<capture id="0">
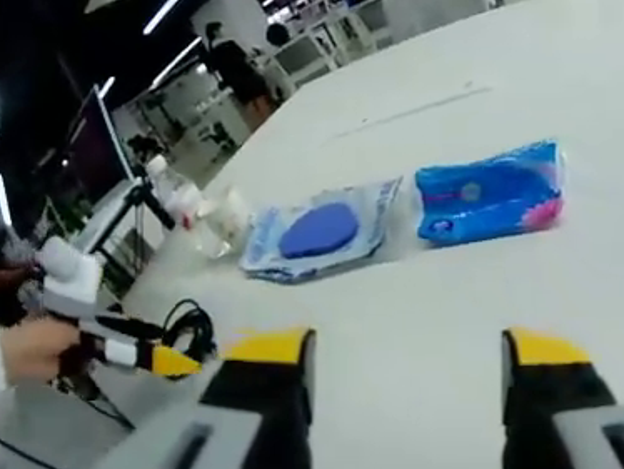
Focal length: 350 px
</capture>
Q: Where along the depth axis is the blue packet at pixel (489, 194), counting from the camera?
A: about 27.5 cm
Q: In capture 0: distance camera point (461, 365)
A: about 20.3 cm
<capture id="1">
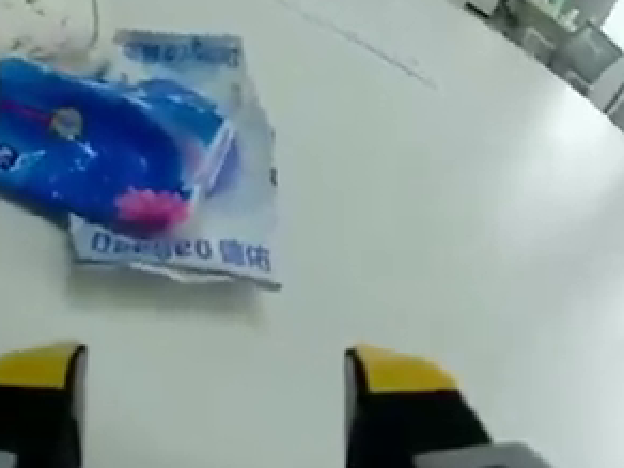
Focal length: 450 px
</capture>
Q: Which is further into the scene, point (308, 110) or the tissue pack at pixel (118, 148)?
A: point (308, 110)
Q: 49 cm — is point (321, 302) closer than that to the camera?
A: yes
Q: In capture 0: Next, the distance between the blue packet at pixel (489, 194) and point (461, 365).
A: about 15.4 cm
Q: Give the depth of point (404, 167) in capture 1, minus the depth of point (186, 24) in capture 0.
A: -438.3 cm
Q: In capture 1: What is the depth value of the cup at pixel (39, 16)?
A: about 22.3 cm
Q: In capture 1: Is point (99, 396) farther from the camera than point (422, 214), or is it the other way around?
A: point (422, 214)
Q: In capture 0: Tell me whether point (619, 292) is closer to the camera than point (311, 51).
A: yes
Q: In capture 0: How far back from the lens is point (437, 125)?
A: about 44.3 cm
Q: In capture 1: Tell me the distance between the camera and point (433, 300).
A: about 28.9 cm
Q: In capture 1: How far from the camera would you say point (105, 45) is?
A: about 30.4 cm
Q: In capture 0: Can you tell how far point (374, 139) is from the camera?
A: about 52.9 cm
